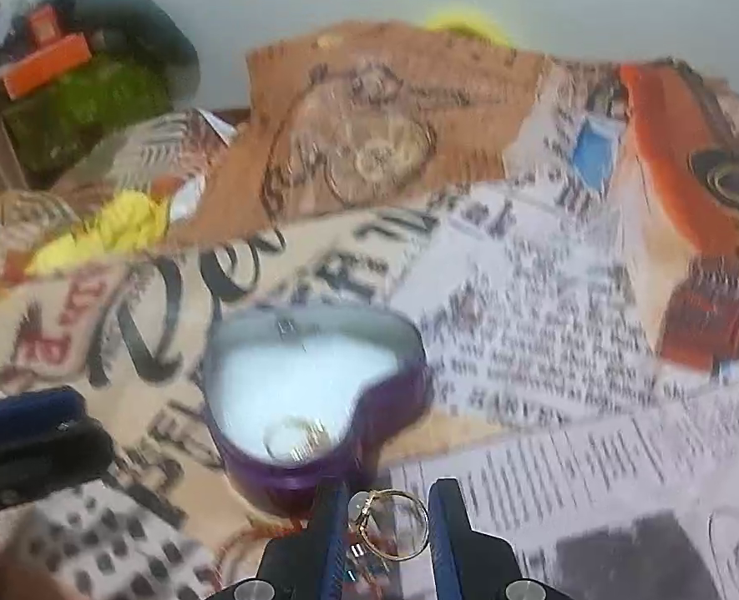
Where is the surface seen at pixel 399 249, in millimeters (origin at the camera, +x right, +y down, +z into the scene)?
(18, -31, 314)

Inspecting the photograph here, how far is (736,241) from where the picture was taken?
0.423m

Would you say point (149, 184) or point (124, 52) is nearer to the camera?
point (149, 184)

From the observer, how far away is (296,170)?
0.580 meters

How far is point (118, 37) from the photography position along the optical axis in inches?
53.26

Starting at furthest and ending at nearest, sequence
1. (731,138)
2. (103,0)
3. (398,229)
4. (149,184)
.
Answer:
(103,0) → (149,184) → (731,138) → (398,229)

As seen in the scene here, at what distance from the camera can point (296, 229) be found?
0.399 m

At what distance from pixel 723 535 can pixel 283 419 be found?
0.188 meters

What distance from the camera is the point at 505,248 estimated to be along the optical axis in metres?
0.307

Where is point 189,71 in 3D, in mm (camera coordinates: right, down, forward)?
(-630, -826, 1627)

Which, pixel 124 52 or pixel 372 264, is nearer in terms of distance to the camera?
pixel 372 264

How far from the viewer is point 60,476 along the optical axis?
0.122 metres

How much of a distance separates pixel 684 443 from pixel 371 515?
0.142 meters

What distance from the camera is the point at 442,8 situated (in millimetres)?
1246

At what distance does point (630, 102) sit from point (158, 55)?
148.9 cm

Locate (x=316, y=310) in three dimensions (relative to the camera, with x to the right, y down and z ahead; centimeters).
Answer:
(-2.6, 0.5, 25.4)

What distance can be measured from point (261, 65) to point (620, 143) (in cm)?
48.5

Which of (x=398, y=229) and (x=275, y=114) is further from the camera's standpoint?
(x=275, y=114)

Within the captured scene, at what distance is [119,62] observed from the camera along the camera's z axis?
4.657ft

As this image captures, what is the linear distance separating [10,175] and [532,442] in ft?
6.433

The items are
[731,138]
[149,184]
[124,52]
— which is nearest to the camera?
[731,138]

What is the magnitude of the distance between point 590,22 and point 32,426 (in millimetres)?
1425

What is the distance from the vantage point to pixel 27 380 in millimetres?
280
